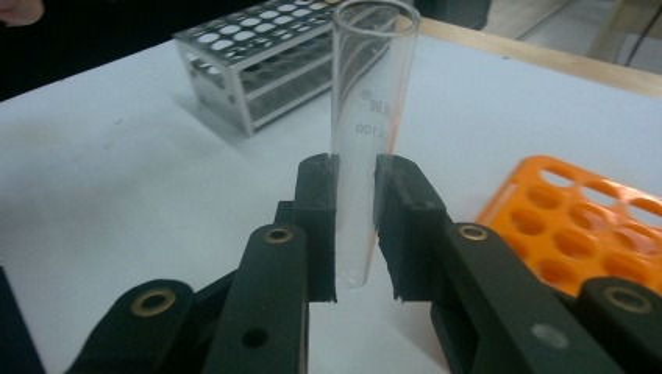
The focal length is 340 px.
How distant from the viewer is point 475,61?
0.399m

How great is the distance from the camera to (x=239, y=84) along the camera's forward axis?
285mm

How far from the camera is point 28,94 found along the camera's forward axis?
15.92 inches

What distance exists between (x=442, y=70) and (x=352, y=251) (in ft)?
1.151

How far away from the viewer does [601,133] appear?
0.976 ft

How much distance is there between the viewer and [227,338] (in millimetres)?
48

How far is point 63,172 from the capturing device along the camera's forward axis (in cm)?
30.5

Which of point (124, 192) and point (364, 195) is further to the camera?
point (124, 192)

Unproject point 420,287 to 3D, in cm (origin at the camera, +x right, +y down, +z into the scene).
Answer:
(2.3, 2.5, 8.5)

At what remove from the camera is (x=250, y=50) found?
0.288 meters

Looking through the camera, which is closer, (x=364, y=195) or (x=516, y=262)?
(x=516, y=262)

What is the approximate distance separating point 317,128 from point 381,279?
16.7 cm

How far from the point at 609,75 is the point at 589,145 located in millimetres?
186

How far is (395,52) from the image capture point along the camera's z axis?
0.213 feet

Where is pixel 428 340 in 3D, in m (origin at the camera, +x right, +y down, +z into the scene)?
(0.054, 0.085, 0.187)

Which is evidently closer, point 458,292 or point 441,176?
point 458,292

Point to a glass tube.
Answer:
(367, 133)

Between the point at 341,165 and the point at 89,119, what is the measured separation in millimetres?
388
